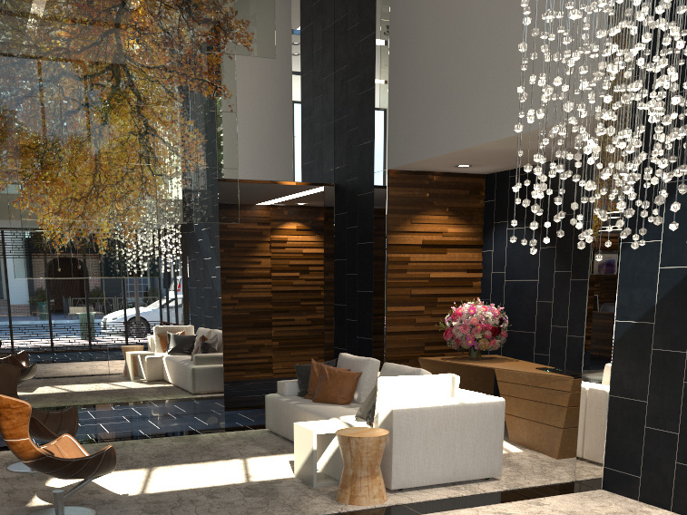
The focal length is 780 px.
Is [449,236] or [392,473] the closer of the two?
[392,473]

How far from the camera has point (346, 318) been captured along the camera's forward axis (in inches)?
395

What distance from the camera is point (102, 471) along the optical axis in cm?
518

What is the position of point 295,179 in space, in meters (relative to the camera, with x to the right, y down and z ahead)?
(-0.60, -0.92, 10.17)

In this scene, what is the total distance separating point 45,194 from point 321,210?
612 centimetres

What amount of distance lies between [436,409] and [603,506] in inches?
55.2

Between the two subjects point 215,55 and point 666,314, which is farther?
point 215,55

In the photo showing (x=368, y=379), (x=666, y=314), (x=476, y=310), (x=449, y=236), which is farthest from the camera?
(x=449, y=236)

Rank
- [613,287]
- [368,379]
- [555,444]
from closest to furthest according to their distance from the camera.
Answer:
[613,287] < [555,444] < [368,379]

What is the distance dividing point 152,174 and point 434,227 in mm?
3201

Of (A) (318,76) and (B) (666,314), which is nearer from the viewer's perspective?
(B) (666,314)

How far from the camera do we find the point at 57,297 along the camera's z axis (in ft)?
29.0

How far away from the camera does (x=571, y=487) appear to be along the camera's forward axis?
19.8 ft

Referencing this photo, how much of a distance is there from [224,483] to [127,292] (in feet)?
12.4

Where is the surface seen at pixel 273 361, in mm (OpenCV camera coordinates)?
(-1163, 1700, 13066)

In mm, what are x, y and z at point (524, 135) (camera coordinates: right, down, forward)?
(1524, -986, 7201)

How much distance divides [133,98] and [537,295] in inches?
184

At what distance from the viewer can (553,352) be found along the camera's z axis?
27.8 ft

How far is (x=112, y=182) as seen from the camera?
829cm

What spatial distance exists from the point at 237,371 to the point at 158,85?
5526 mm

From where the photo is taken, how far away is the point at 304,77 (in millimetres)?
10261

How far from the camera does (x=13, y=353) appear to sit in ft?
28.2

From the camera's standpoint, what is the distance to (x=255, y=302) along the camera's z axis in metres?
13.0
